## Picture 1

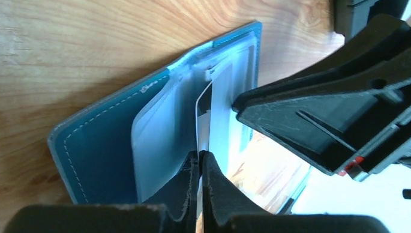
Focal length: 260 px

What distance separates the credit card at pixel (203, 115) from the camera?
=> about 14.0 cm
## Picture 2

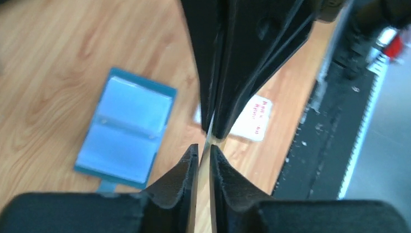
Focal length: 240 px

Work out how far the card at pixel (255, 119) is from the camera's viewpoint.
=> about 37.2 cm
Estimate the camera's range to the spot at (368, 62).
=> about 46.3 cm
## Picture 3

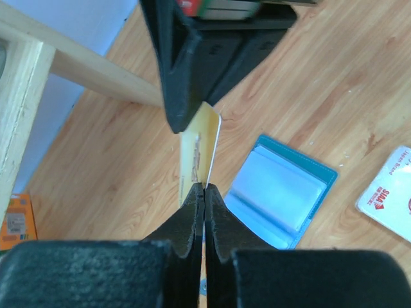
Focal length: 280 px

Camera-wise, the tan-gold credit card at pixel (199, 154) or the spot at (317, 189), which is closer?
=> the tan-gold credit card at pixel (199, 154)
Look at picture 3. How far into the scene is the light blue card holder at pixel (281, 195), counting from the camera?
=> about 31.2 cm
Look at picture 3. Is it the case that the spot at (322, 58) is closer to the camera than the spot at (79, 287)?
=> no
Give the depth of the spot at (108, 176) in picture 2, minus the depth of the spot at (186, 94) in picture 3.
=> 19.7 cm
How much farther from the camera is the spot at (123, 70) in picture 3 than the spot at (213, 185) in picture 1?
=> 24.2 cm
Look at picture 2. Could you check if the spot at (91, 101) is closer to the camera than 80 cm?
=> yes
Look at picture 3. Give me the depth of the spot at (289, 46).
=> about 35.2 cm
